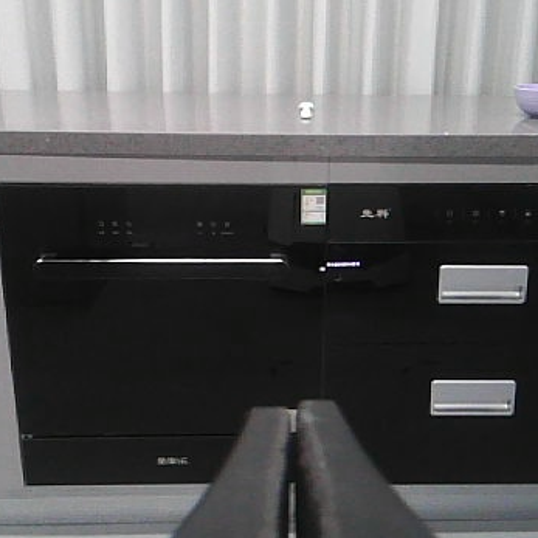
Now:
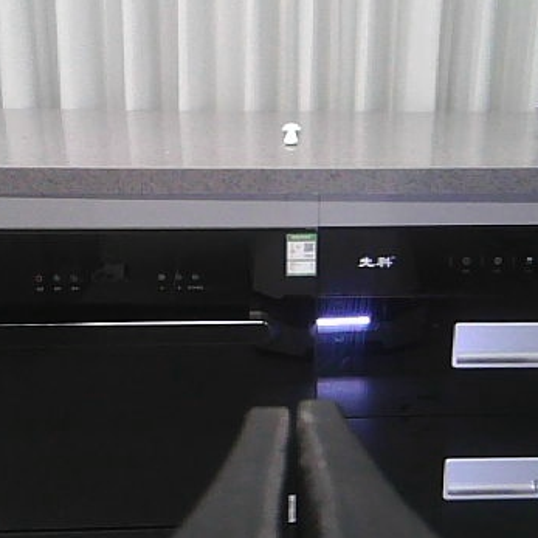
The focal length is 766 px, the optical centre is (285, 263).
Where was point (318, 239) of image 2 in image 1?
[327, 194]
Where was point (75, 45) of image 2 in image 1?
[120, 36]
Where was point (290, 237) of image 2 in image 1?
[304, 192]
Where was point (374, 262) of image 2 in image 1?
[373, 214]
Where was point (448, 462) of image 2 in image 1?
[435, 383]
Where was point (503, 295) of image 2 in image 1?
[480, 242]
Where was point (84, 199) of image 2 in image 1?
[138, 158]
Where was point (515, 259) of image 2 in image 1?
[490, 212]
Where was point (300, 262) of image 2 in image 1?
[312, 213]
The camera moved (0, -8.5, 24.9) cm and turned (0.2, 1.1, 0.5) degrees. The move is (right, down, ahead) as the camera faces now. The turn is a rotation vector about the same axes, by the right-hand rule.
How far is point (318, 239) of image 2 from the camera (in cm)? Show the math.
In image 1: (327, 194)
Lens distortion: small
Without the rotation = (327, 194) rotated by (-0.2, -1.1, -0.5) degrees = (312, 196)
Shift in y = 196 - 239 = -43 px
Pixels from centre = 196 - 263 = -67 px
Depth = (focal length * move down - pixels from centre * move ahead) / shift = (766 * (-8.5) - (-67) * 24.9) / (-43) = (-6511 - (-1668.3)) / (-43) = -4842.7 / (-43) = 112.6 cm
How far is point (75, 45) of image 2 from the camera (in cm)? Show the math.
In image 1: (120, 36)
Lens distortion: small
Without the rotation = (120, 36) rotated by (-0.2, -1.1, -0.5) degrees = (103, 39)
Shift in x = 103 - 75 = 28 px
Pixels from centre = 103 - 285 = -182 px
Depth = (focal length * move right - pixels from centre * move ahead) / shift = (766 * 0 - (-182) * 24.9) / 28 = (0 - (-4531.8)) / 28 = 4531.8 / 28 = 161.8 cm
